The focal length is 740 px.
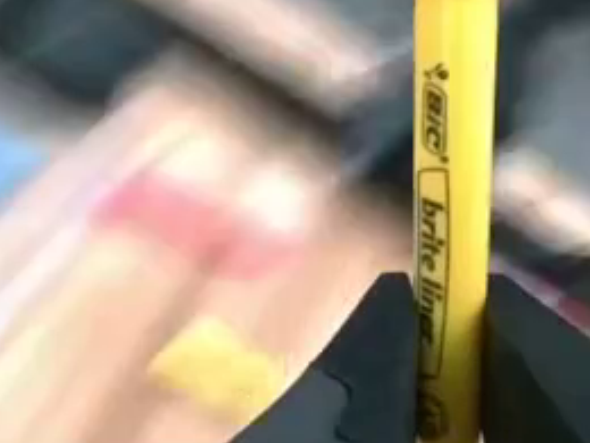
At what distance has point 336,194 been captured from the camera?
23.45 inches

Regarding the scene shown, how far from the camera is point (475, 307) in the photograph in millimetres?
91

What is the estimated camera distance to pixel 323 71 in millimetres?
671

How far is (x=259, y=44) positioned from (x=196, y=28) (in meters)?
0.058

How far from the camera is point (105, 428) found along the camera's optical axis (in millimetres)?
402

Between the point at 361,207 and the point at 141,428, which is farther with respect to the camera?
the point at 361,207

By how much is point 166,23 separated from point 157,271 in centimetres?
23.9

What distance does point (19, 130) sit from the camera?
49.4cm

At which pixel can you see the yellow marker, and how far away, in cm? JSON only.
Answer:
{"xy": [450, 112], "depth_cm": 8.4}

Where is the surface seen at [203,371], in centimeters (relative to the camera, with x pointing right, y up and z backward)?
(-5.2, -8.7, -44.5)

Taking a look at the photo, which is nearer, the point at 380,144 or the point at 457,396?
the point at 457,396

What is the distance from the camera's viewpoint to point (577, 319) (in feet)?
2.050

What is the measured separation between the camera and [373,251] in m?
0.573

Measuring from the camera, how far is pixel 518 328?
0.084m

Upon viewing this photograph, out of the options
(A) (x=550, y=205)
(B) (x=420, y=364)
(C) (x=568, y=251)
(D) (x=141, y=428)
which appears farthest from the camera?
(A) (x=550, y=205)

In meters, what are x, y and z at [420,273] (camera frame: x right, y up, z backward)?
(0.016, -0.007, -0.092)

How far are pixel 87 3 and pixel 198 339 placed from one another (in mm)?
272

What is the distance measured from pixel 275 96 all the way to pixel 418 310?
0.547 meters
